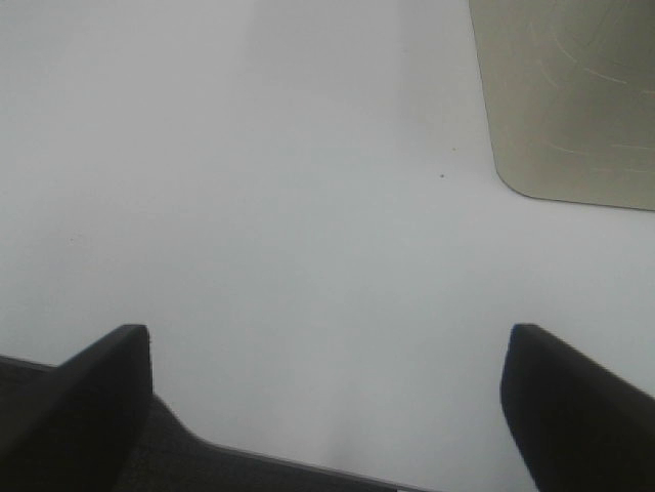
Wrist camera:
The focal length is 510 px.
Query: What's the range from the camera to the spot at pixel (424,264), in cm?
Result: 38.4
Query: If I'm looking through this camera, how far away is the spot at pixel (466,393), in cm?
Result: 33.3
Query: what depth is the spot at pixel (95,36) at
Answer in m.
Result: 0.493
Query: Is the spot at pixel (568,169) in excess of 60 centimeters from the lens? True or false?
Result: False
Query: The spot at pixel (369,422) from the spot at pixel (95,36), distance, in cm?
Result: 42.9
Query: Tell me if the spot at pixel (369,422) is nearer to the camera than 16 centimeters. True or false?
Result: False
